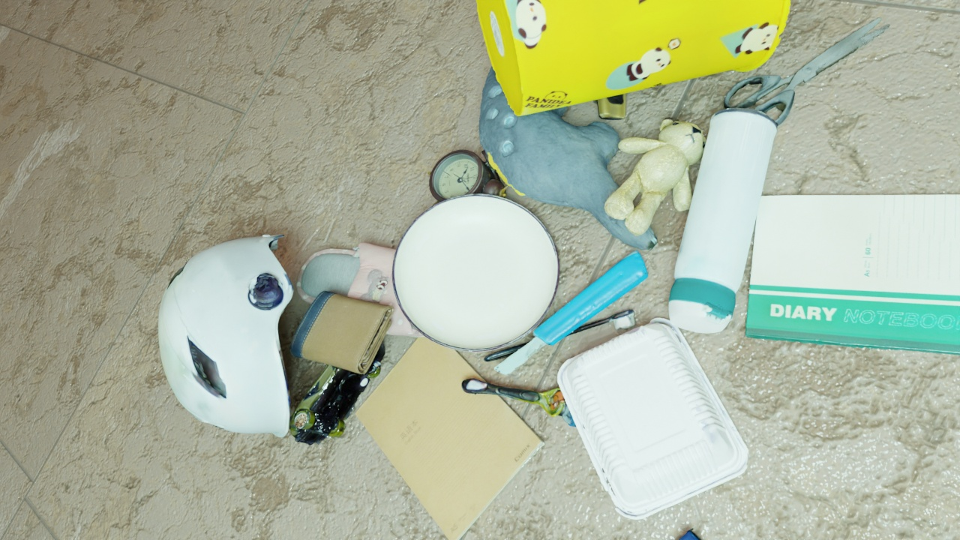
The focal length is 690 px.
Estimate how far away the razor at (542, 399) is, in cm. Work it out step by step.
Edges: (462, 380), (572, 416)
Real span across the view ≈ 12.5 cm
Span in the image = sqrt((572 - 462)^2 + (416 - 380)^2) = 116 px
Depth = focal length * real span / span in the image = 690 * 12.5 / 116 = 74.4 cm
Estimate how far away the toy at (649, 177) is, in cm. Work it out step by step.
Edges: (667, 118), (640, 234)
Real span across the view ≈ 12.6 cm
Span in the image = sqrt((667 - 640)^2 + (234 - 118)^2) = 119 px
Depth = focal length * real span / span in the image = 690 * 12.6 / 119 = 73.1 cm
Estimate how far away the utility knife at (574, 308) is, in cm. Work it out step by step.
Edges: (497, 372), (643, 262)
Real span across the view ≈ 19.9 cm
Span in the image = sqrt((643 - 497)^2 + (372 - 262)^2) = 183 px
Depth = focal length * real span / span in the image = 690 * 19.9 / 183 = 75.0 cm
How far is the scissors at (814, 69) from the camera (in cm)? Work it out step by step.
Edges: (723, 102), (889, 26)
Real span across the view ≈ 19.3 cm
Span in the image = sqrt((889 - 723)^2 + (102 - 26)^2) = 183 px
Depth = focal length * real span / span in the image = 690 * 19.3 / 183 = 72.8 cm
